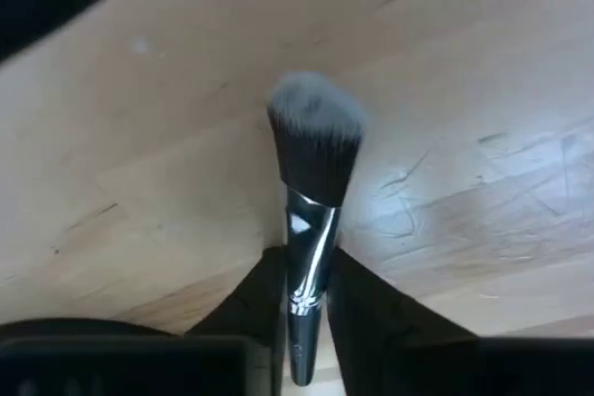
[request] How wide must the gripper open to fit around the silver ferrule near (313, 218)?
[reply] 0.011m
